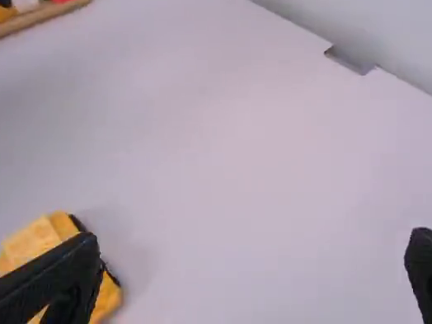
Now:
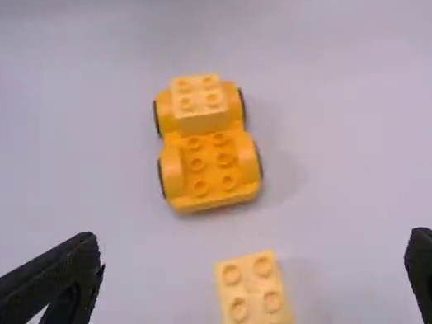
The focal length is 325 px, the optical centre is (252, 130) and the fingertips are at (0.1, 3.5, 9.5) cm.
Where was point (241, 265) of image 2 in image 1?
out of view
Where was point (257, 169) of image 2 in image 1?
[111, 281]
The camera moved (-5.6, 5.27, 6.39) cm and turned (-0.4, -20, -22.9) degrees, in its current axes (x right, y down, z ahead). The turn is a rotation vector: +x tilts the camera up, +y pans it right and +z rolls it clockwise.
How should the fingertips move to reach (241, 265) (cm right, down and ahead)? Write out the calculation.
Match in image 1: out of view, so can't triangulate
Depth ≈ 16.2 cm
Right of the camera = (x − centre x) × depth ÷ focal length = (241 − 252) × 16.2 ÷ 325 = -0.5 cm
Down from the camera = (y − centre y) × depth ÷ focal length = (265 − 130) × 16.2 ÷ 325 = 6.7 cm
Offset = (right, down, depth) − fingertips = (-0.5, 6.7, 16.2) − (0.1, 3.5, 9.5) = (-0.6, 3.2, 6.7) cm
Would the fingertips close on that exact spot? no
